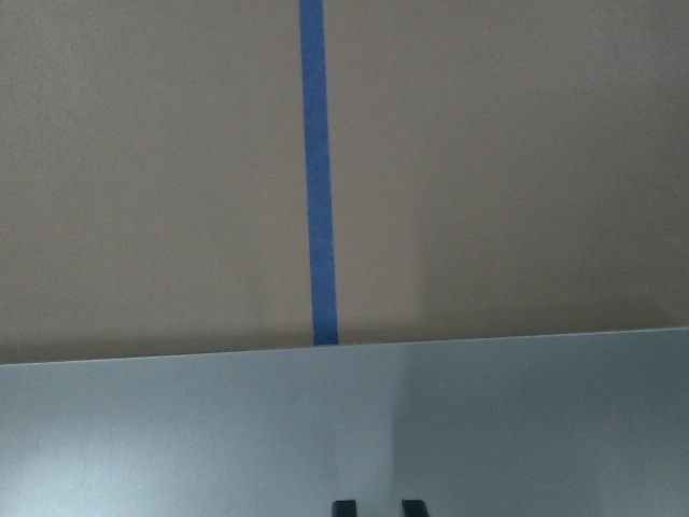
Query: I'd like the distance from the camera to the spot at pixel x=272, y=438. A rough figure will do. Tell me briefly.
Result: 190 mm from the camera.
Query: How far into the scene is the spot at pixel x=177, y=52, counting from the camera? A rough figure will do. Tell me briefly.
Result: The depth is 210 mm.
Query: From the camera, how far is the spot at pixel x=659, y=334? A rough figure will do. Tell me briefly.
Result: I'd estimate 191 mm.
